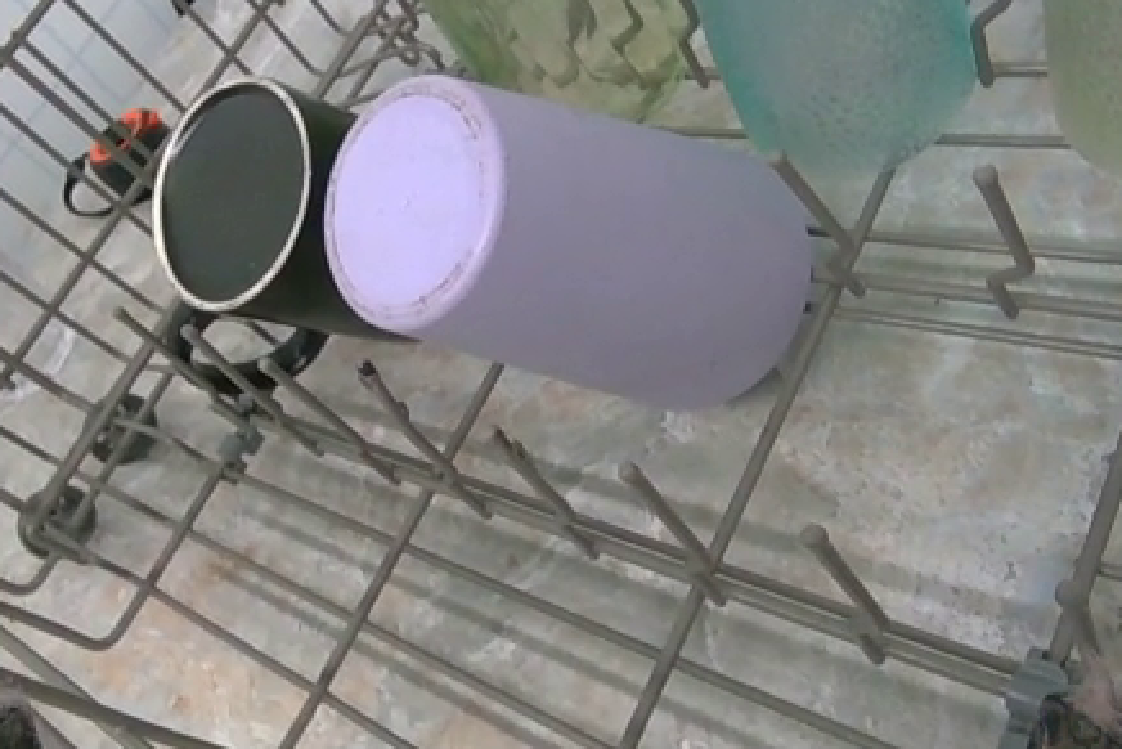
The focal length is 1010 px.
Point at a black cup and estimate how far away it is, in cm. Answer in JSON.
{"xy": [248, 160], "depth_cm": 33.2}
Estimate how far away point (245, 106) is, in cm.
33.5
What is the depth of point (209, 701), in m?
0.39
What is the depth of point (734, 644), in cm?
30.0
